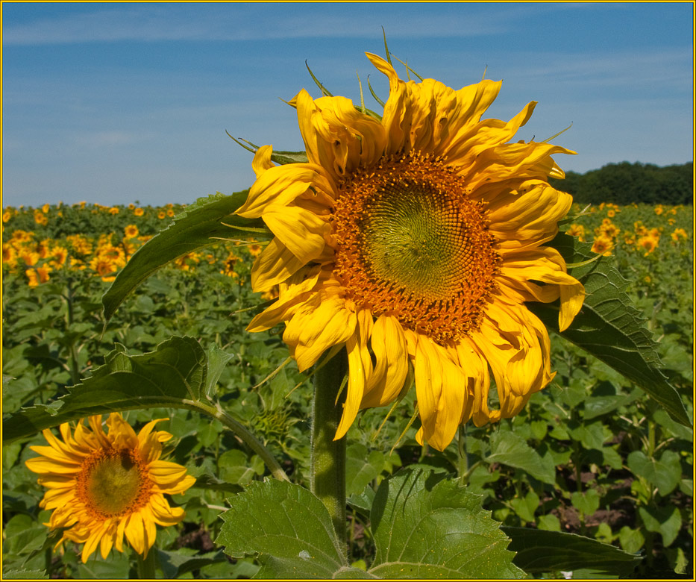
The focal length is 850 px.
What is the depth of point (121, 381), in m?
0.52
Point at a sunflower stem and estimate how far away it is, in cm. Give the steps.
Pixel: (327, 445)
Endpoints: (328, 361), (343, 543)
Apparent size = sqrt((343 - 328)^2 + (543 - 361)^2) = 183 px
Actual size: about 11.1 cm
Depth = focal length * actual size / apparent size = 850 * 11.1 / 183 = 51.6 cm
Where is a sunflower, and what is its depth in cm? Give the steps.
Pixel: (416, 251)
Endpoints: (345, 98), (494, 421)
Apparent size = sqrt((494 - 345)^2 + (421 - 98)^2) = 356 px
Actual size: about 21.7 cm
Depth = focal length * actual size / apparent size = 850 * 21.7 / 356 = 51.8 cm
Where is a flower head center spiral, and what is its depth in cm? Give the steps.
Pixel: (415, 245)
Endpoints: (368, 169), (467, 331)
Apparent size = sqrt((467 - 368)^2 + (331 - 169)^2) = 190 px
Actual size: about 12.1 cm
Depth = focal length * actual size / apparent size = 850 * 12.1 / 190 = 54.1 cm
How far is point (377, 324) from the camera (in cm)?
51.0
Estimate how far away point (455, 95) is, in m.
0.52
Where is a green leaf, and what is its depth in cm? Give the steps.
Pixel: (612, 325)
Endpoints: (553, 239), (686, 425)
Apparent size = sqrt((686 - 553)^2 + (425 - 239)^2) = 229 px
Actual size: about 14.1 cm
Depth = focal length * actual size / apparent size = 850 * 14.1 / 229 = 52.3 cm
